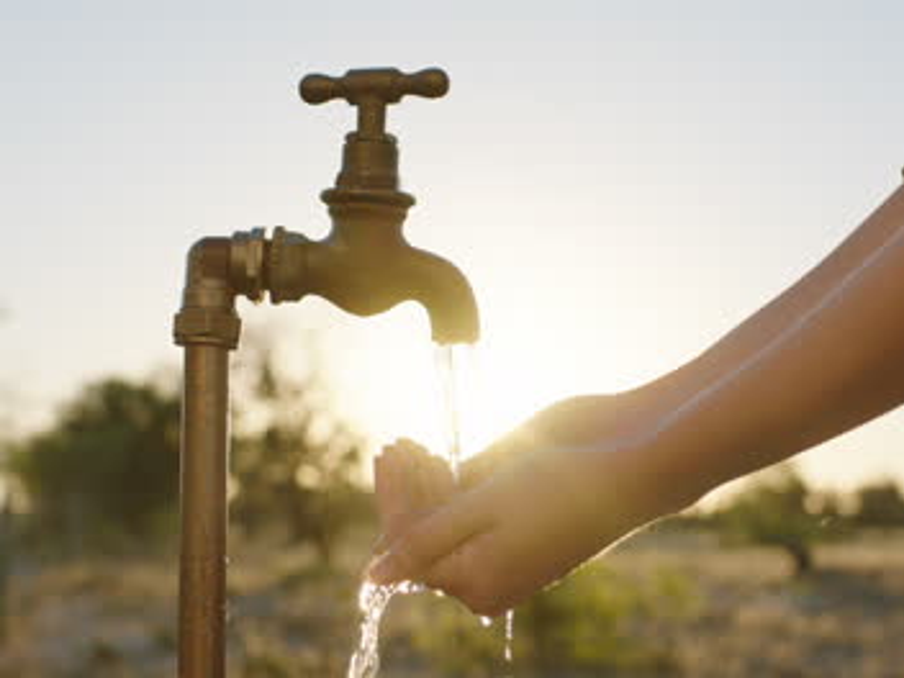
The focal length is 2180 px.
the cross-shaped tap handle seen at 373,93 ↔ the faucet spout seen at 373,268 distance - 3 inches
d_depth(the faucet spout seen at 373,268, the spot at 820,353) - 12 inches
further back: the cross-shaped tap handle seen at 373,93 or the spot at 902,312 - the cross-shaped tap handle seen at 373,93
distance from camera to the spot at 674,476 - 28 inches
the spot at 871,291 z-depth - 26 inches
